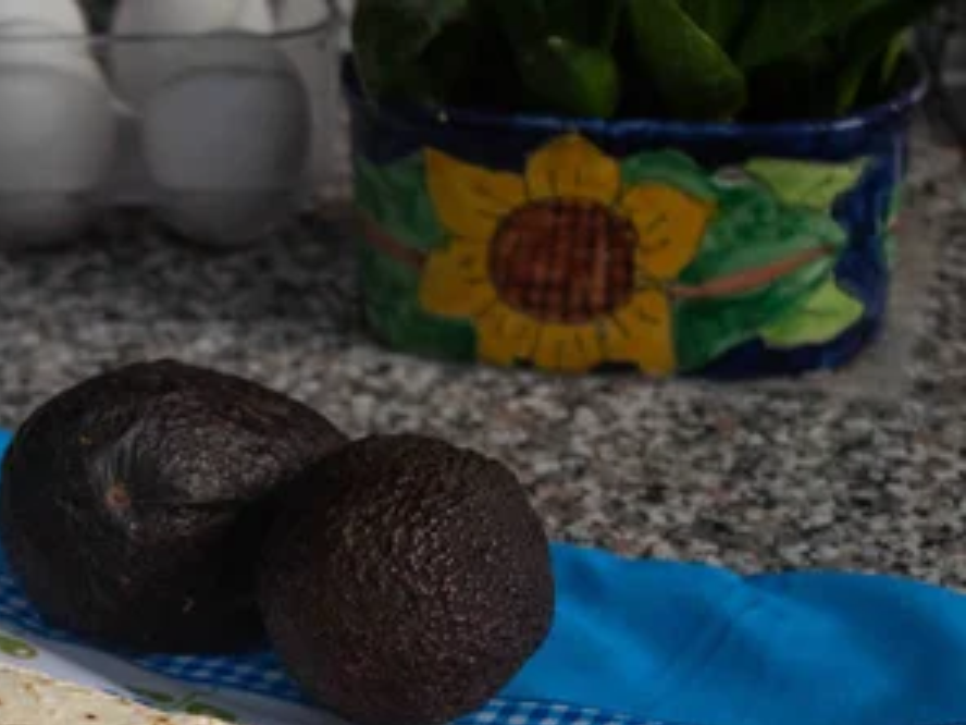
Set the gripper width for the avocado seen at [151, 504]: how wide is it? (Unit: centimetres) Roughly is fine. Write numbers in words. Seven centimetres
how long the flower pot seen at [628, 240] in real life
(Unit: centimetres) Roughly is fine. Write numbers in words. Thirteen centimetres
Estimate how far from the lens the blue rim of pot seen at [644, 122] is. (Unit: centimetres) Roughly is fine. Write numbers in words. Ninety-three centimetres
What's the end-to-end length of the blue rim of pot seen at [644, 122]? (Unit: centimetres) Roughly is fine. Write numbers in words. Thirteen centimetres
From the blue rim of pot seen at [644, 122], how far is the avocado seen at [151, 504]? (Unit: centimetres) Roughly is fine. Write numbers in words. Eighteen centimetres
